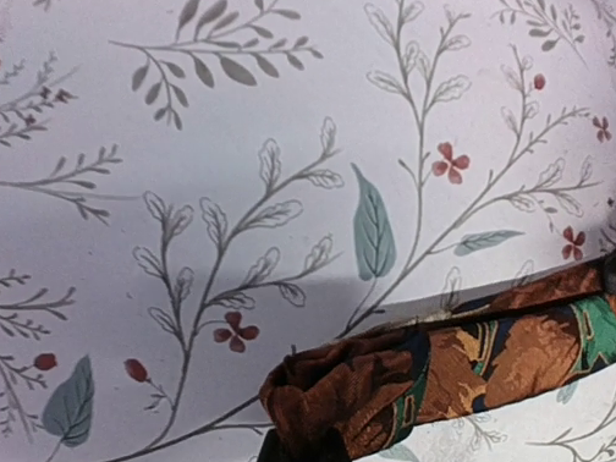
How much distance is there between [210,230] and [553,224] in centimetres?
12.2

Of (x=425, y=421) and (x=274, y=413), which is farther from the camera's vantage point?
(x=425, y=421)

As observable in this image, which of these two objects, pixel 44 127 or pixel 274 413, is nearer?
pixel 274 413

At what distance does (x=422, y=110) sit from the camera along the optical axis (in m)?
0.131

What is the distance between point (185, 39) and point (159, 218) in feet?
0.189

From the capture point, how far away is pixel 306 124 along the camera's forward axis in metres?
0.125

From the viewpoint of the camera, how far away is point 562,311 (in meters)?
0.128

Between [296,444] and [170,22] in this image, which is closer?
[296,444]

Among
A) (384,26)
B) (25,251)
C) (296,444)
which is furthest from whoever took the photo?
(384,26)

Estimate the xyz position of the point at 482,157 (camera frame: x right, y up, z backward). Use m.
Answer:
(0.060, 0.026, -0.134)

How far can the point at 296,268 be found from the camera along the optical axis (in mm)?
123

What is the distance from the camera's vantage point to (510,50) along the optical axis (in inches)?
5.48

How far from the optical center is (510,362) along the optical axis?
0.395 ft

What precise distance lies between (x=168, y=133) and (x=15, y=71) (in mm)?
63

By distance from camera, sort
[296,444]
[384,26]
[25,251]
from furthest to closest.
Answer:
[384,26], [25,251], [296,444]

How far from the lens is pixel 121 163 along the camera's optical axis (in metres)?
0.116

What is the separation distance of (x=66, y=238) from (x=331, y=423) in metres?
0.092

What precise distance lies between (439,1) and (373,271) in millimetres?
103

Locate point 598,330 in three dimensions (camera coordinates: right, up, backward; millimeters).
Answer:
(110, -37, -129)

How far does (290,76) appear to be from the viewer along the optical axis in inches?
4.91

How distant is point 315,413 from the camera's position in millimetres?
83

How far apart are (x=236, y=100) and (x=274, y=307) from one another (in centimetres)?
6.3

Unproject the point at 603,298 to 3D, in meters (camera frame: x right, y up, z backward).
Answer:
(0.115, -0.026, -0.133)
